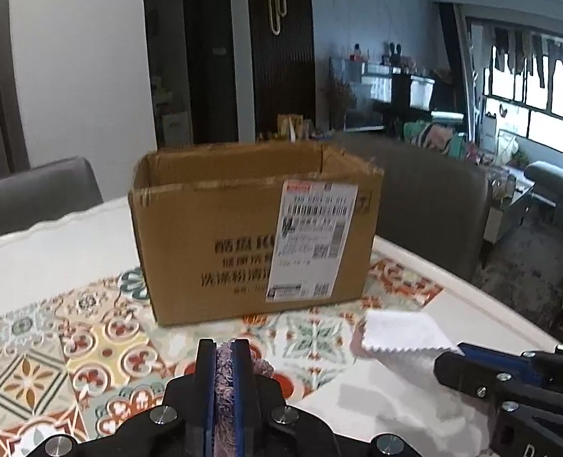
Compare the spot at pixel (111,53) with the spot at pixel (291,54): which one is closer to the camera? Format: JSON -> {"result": "spot at pixel (111,53)"}
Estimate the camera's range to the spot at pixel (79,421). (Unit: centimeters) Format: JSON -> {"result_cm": 21}
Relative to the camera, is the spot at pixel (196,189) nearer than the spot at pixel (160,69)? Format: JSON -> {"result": true}
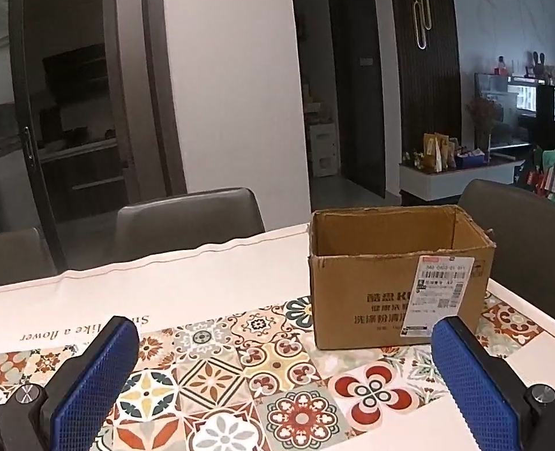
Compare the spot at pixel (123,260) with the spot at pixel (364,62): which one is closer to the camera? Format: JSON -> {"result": "spot at pixel (123,260)"}
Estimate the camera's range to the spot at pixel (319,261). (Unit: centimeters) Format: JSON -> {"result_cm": 41}
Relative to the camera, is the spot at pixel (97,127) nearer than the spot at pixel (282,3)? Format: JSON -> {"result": false}
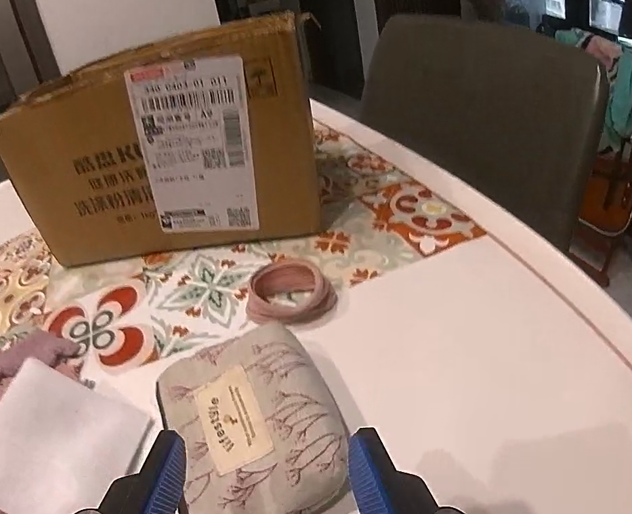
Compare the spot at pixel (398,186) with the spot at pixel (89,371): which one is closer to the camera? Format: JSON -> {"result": "spot at pixel (89,371)"}
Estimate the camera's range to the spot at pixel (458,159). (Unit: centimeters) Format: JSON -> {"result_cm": 44}
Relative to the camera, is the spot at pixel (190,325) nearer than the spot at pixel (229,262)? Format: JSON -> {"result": true}
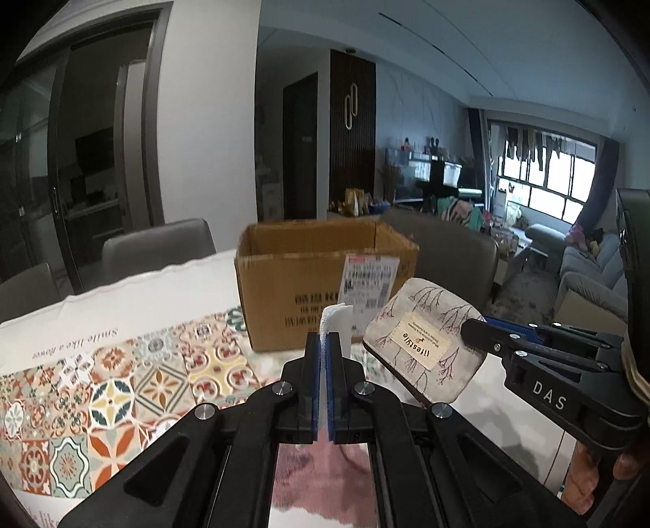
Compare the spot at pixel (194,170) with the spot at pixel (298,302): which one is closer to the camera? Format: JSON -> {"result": "spot at pixel (298,302)"}
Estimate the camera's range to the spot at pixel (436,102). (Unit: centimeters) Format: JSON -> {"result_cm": 297}
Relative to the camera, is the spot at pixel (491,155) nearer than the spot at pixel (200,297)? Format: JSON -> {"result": false}
